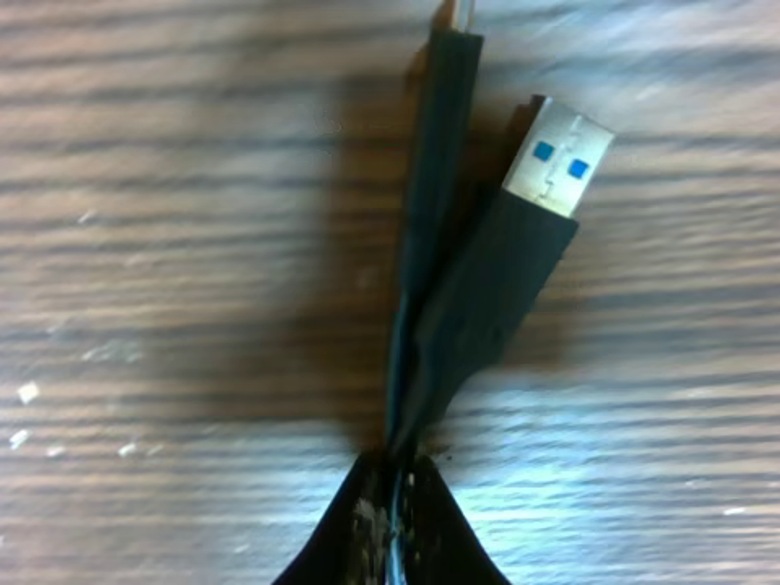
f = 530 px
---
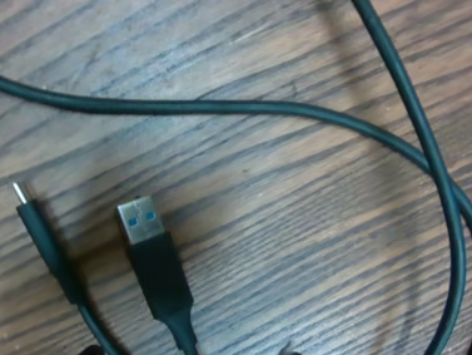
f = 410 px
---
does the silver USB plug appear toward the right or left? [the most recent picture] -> left
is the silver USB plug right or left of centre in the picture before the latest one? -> right
